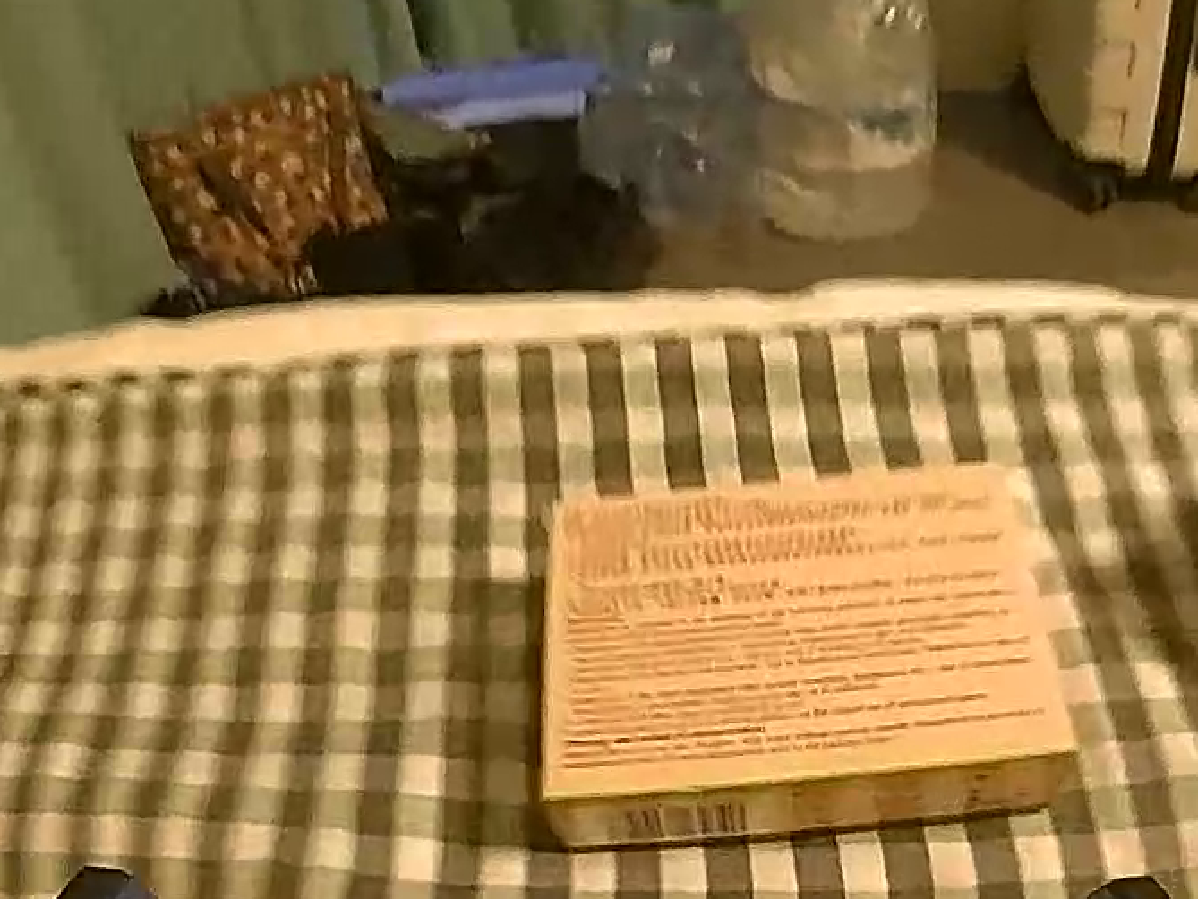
How wide must the gripper open to fit around the flat tan carton at (803, 659)?
A. 5.1 cm
B. 1.3 cm
C. 10.1 cm
D. 2.6 cm
Answer: C.
Checking: how far is the flat tan carton at (803, 659) from my camera right now?
A. 4.8 cm
B. 10.0 cm
C. 20.9 cm
Answer: C.
